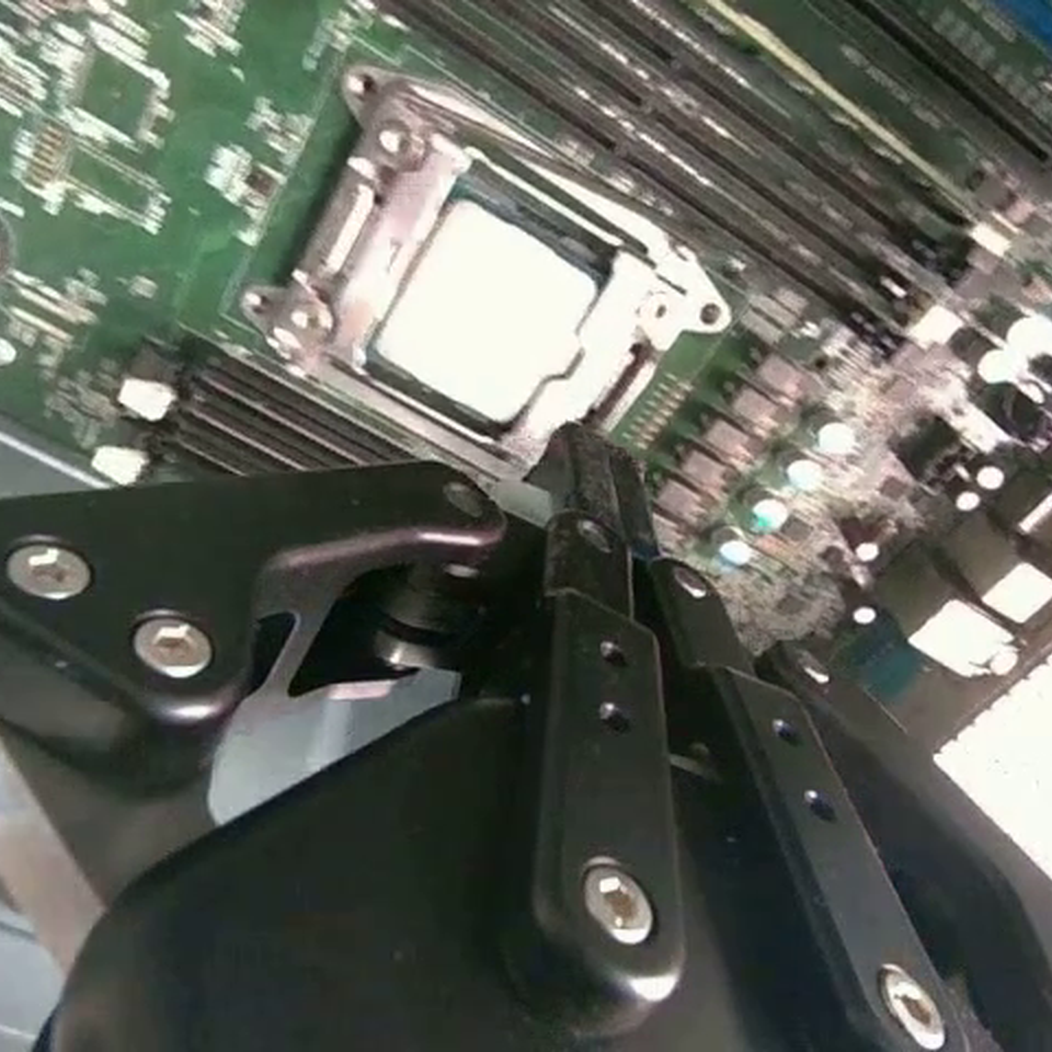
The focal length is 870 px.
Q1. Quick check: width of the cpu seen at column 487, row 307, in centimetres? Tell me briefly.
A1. Close to 4.4 centimetres.

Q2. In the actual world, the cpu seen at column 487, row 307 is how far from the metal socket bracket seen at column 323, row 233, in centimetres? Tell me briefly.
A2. Straight line: 4.1 centimetres.

